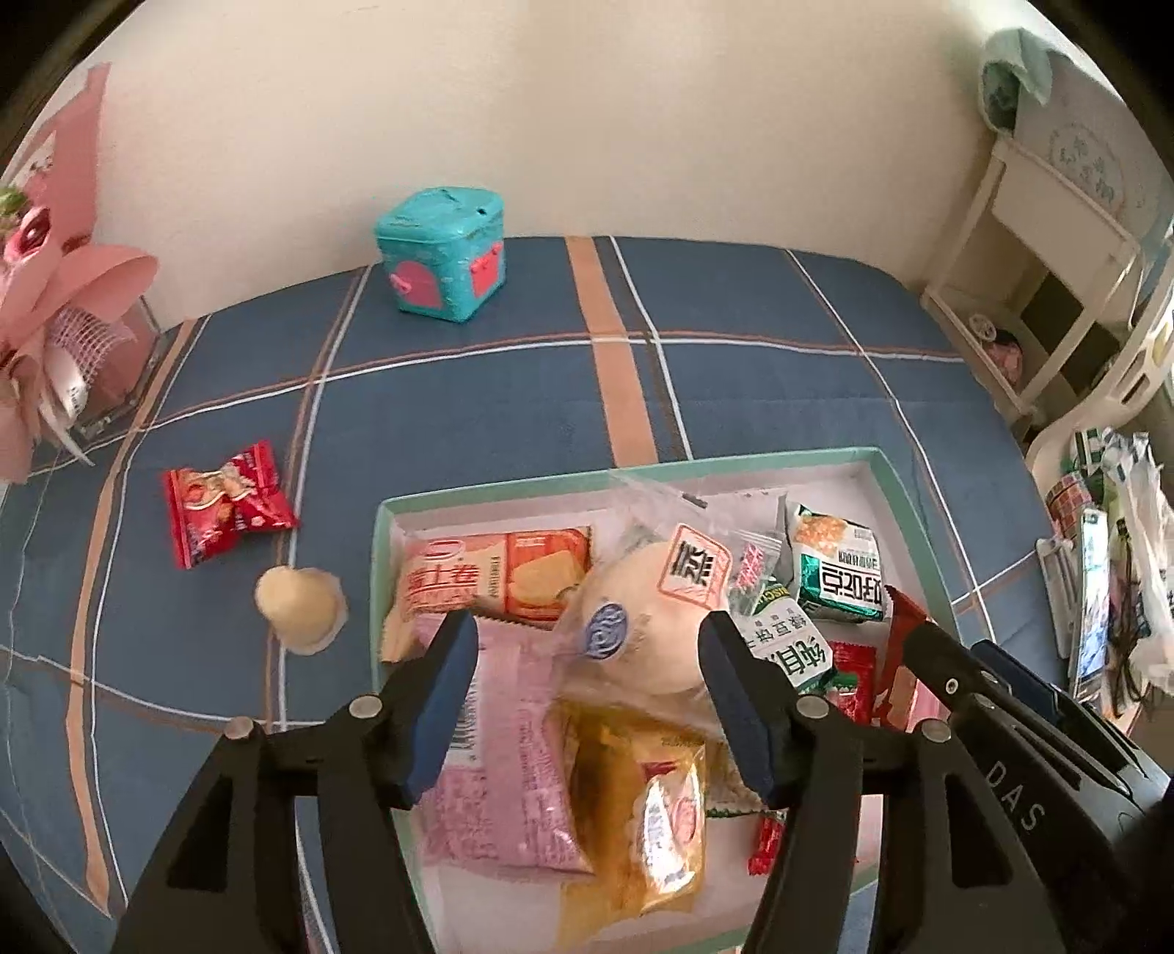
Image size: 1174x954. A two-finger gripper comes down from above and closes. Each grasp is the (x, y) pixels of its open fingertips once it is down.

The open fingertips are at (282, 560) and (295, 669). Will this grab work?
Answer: Yes

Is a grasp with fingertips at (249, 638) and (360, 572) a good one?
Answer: Yes

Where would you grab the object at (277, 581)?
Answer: [[279, 657], [327, 561]]

